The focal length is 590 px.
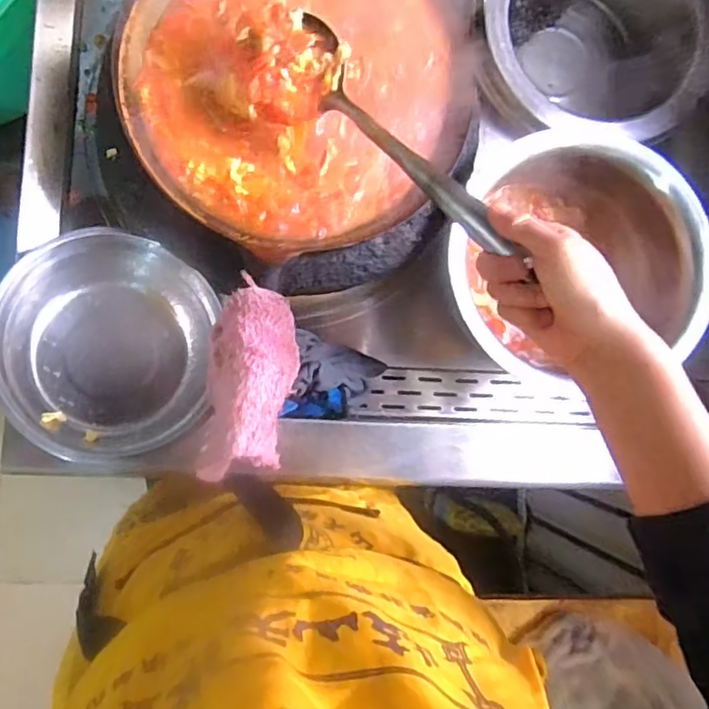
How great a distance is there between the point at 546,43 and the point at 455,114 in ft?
1.129

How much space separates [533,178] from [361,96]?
0.777 feet

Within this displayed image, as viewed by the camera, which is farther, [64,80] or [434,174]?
[64,80]

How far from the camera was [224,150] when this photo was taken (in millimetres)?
559

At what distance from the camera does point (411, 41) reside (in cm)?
58.9

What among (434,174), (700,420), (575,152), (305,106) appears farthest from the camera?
(575,152)

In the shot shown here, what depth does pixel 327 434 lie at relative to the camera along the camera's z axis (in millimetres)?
668

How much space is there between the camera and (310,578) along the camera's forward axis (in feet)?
1.136

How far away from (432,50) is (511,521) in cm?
107.3

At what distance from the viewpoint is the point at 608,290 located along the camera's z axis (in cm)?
40.9

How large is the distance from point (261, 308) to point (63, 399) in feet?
0.825

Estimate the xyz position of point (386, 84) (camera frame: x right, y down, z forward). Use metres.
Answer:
(0.030, -0.276, 0.590)

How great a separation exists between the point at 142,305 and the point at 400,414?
33.0cm

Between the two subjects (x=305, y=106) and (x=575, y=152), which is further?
(x=575, y=152)

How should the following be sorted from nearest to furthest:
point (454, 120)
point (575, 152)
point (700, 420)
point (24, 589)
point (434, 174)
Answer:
point (700, 420)
point (434, 174)
point (454, 120)
point (575, 152)
point (24, 589)

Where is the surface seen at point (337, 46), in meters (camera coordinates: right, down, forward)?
(-0.017, -0.278, 0.512)

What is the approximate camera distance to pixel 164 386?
61.7 centimetres

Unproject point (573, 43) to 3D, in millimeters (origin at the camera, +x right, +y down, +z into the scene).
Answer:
(289, -423, 814)

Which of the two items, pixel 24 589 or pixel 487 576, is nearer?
pixel 487 576

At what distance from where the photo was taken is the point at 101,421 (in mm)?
585

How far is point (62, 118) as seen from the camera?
0.593 metres

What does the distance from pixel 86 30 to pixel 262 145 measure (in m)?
0.302

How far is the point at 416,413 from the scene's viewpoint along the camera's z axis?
2.418 feet
